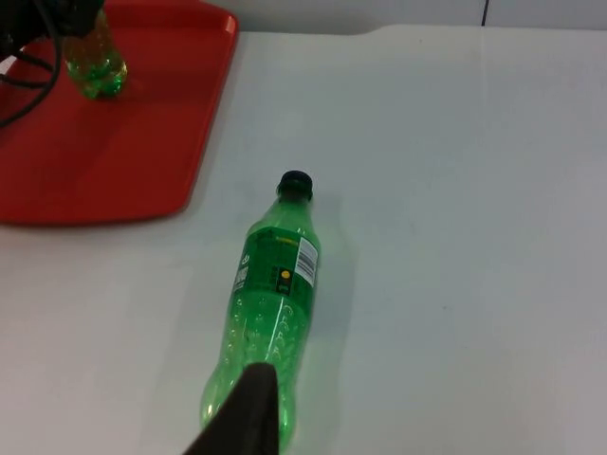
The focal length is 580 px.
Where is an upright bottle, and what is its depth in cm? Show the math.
Pixel: (93, 66)
Opposite edges: (67, 69), (116, 48)
Size in pixels = √((116 − 67)² + (69 − 48)²) = 53 px
Actual size ≈ 5.8 cm
Depth = focal length × actual size / size in pixels = 580 × 5.8 / 53 = 63.5 cm
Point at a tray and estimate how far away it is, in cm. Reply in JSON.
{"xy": [105, 153], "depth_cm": 59.5}
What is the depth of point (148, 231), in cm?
52.6
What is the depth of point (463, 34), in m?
0.71
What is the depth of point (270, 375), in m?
0.11
